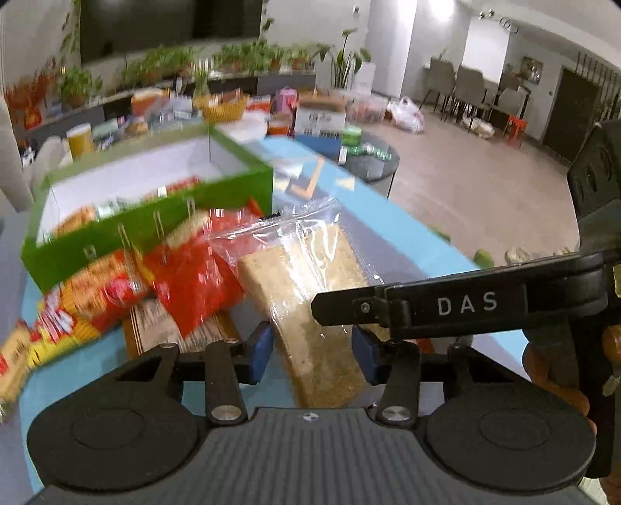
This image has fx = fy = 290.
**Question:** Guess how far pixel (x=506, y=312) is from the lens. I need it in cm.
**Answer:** about 7.0 centimeters

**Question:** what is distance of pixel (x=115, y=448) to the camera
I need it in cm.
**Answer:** about 4.1 centimeters

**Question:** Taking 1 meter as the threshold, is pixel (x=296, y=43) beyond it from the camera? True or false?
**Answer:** true

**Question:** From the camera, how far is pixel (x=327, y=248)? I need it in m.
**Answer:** about 0.171 meters

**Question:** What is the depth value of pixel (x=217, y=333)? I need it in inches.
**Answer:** about 8.1 inches

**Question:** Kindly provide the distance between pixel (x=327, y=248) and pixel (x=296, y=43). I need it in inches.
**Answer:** about 119.7 inches

